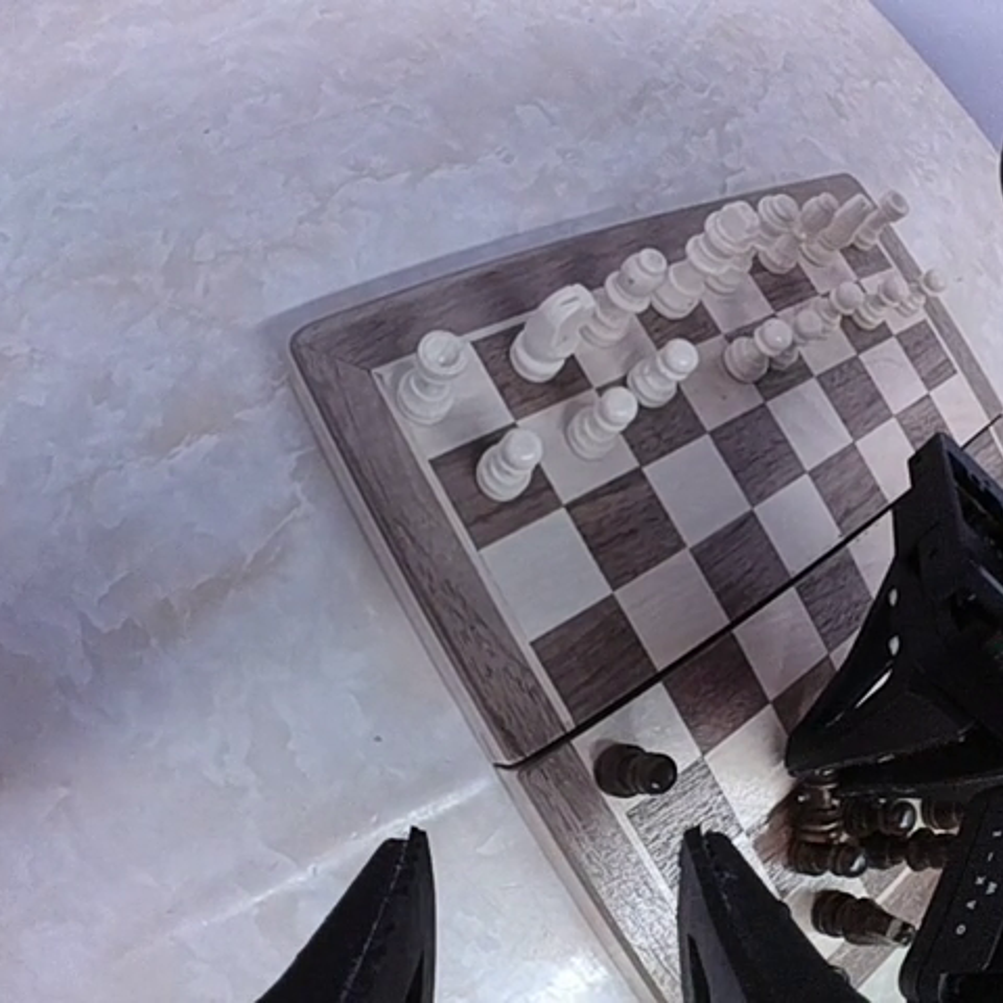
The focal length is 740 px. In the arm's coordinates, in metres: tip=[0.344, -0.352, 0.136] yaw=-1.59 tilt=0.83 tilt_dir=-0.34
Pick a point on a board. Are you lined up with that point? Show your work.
Board: pixel (554, 600)
Going straight down, the gripper lands at: (414, 801)
Offset right in the picture ~ 0.036 m
Offset up in the picture ~ 0.059 m
Picture right, in the arm's axes = (cos(yaw), sin(yaw)) = (cos(-1.59), sin(-1.59)) = (-0.019, -1.000)
Picture up, in the arm's axes = (-sin(yaw), cos(yaw)) = (1.000, -0.019)
Move = offset right * picture right + offset up * picture up = 0.036 * (-0.019, -1.000) + 0.059 * (1.000, -0.019) = (0.058, -0.037) m
Goal = tip + move = (0.344, -0.352) + (0.058, -0.037) = (0.402, -0.389) m
Length of the move = sqrt(0.058**2 + (-0.037)**2) = 0.069 m
Lined up (within 0.02 m)? 0.069 >= 0.02, so no
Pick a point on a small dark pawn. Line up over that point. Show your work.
Small dark pawn: pixel (630, 772)
Going straight down, the gripper lands at: (414, 801)
Offset right in the picture ~ 0.053 m
Offset up in the picture ~ 0.009 m
Picture right, in the arm's axes = (cos(yaw), sin(yaw)) = (cos(-1.59), sin(-1.59)) = (-0.019, -1.000)
Picture up, in the arm's axes = (-sin(yaw), cos(yaw)) = (1.000, -0.019)
Move = offset right * picture right + offset up * picture up = 0.053 * (-0.019, -1.000) + 0.009 * (1.000, -0.019) = (0.008, -0.053) m
Goal = tip + move = (0.344, -0.352) + (0.008, -0.053) = (0.352, -0.405) m
Length of the move = sqrt(0.008**2 + (-0.053)**2) = 0.054 m
Lined up before the move (within 0.02 m)? 0.054 >= 0.02, so no
